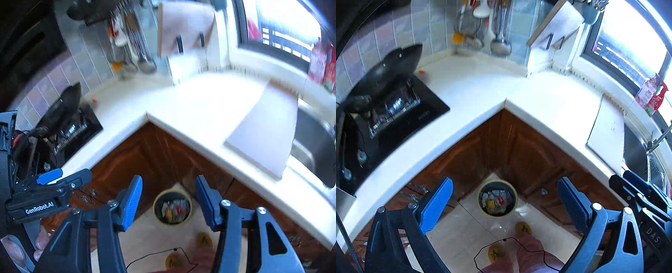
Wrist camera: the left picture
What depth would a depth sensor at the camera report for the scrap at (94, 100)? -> 68.2 cm
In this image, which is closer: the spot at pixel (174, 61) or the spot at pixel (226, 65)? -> the spot at pixel (174, 61)
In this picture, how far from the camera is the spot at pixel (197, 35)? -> 38.1 cm
